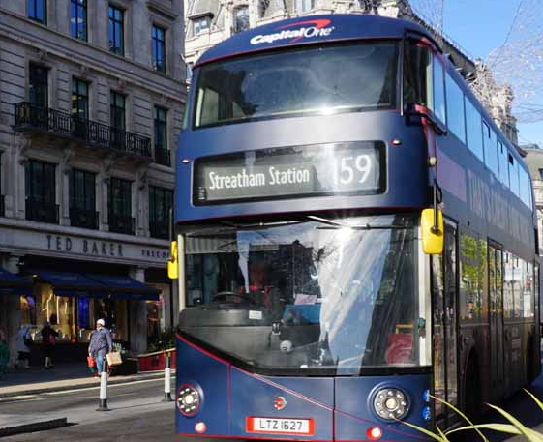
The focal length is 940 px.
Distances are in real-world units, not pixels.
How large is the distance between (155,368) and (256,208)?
69.9ft

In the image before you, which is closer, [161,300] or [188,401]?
[188,401]

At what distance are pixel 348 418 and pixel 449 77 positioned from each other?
14.7 feet

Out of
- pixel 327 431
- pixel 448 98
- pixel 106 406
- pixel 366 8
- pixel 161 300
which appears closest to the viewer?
pixel 327 431

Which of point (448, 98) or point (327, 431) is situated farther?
point (448, 98)

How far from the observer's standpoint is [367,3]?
60606 millimetres

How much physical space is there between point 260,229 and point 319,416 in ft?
6.24

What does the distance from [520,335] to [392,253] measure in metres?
8.25

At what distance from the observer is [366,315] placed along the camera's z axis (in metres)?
8.92

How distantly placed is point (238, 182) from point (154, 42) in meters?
32.8

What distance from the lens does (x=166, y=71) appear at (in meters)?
41.7

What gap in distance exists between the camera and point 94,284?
3499 centimetres

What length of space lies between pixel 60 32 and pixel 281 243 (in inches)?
1082

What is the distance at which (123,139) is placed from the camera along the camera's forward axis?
37603mm

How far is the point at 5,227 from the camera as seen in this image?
31442 mm

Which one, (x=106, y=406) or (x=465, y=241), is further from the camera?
(x=106, y=406)

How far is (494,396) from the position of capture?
44.1 feet

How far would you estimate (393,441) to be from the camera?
879 cm

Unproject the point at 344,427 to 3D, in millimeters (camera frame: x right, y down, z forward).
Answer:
(684, 1951, 8871)

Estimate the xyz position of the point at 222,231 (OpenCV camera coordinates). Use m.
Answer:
(-0.50, 0.11, 9.52)

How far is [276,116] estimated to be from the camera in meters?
9.45

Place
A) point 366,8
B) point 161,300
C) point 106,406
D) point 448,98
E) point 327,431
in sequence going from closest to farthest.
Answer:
point 327,431, point 448,98, point 106,406, point 161,300, point 366,8

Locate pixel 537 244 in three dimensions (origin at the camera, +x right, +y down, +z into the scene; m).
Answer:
(5.65, 0.49, 19.85)
